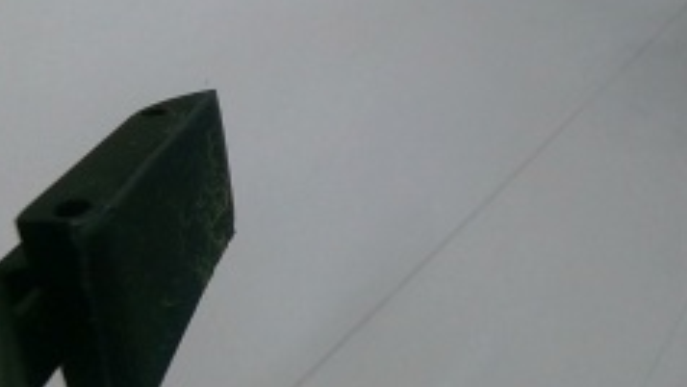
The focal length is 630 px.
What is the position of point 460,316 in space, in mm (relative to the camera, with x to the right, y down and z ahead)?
(44, 46, 230)

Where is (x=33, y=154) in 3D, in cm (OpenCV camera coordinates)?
(-12.5, -1.6, 27.5)

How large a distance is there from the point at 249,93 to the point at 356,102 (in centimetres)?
5.1

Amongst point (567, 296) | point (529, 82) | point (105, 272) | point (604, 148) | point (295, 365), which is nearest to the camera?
point (105, 272)

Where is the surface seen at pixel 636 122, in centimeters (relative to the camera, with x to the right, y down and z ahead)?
(15.6, -3.8, 31.4)

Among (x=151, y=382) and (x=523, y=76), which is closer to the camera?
(x=151, y=382)

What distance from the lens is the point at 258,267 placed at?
241 mm

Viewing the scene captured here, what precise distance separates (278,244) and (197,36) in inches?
5.68

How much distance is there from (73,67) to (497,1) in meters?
0.245

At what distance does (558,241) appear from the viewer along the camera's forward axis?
10.11 inches

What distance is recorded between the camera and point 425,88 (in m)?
0.323

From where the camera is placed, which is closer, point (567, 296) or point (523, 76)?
point (567, 296)

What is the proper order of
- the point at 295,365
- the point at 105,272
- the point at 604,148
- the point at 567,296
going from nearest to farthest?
the point at 105,272 → the point at 295,365 → the point at 567,296 → the point at 604,148

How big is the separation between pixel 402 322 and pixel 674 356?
0.103 m

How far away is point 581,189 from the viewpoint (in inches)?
10.98

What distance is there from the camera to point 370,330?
225 millimetres

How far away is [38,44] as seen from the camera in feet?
1.069

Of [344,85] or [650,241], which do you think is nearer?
[650,241]

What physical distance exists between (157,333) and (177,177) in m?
0.021

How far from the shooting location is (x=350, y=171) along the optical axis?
0.278m

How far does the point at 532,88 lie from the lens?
0.330 meters

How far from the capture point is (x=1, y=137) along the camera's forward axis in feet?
0.921

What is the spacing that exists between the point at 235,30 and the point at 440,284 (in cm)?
18.7
